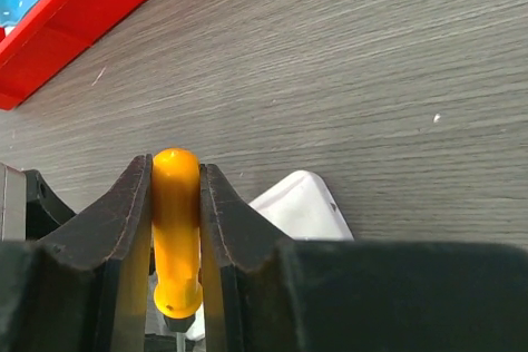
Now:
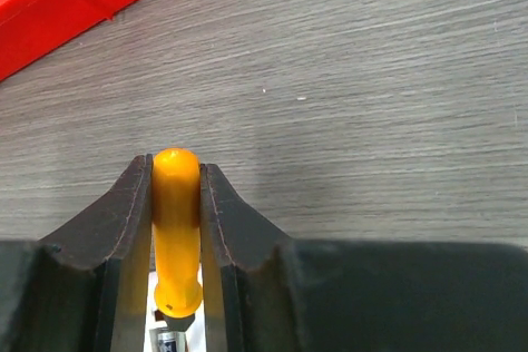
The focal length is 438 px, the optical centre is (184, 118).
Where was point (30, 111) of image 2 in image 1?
[130, 50]
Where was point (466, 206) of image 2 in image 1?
[498, 58]
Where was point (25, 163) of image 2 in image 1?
[124, 91]
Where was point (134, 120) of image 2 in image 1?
[209, 40]
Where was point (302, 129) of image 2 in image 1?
[348, 20]
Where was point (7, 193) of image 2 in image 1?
[109, 117]
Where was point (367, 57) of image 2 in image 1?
out of view
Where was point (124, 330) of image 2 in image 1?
on the gripper
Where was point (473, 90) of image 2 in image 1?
out of view
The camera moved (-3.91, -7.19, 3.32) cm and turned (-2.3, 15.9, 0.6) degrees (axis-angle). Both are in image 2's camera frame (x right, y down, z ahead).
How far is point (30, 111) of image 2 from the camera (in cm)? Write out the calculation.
Match in image 1: (130, 50)
Lens distortion: small
Without the rotation = (130, 50) rotated by (2.3, -15.9, -0.6) degrees = (-3, 27)
Parallax in y = 27 − 111 = -84 px
Pixels from centre = 27 − 118 = -91 px
Depth = (focal length × move down − pixels from centre × move ahead) / parallax = (438 × (-7.19) − (-91) × 3.32) / (-84) = (-3149.22 − (-302.12)) / (-84) = -2847.1 / (-84) = 33.9 cm
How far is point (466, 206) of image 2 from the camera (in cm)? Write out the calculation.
Match in image 1: (498, 58)
Lens distortion: small
Without the rotation = (498, 58) rotated by (2.3, -15.9, -0.6) degrees = (342, 47)
Parallax in y = 47 − 206 = -159 px
Pixels from centre = 47 − 118 = -71 px
Depth = (focal length × move down − pixels from centre × move ahead) / parallax = (438 × (-7.19) − (-71) × 3.32) / (-159) = (-3149.22 − (-235.72)) / (-159) = -2913.5 / (-159) = 18.3 cm
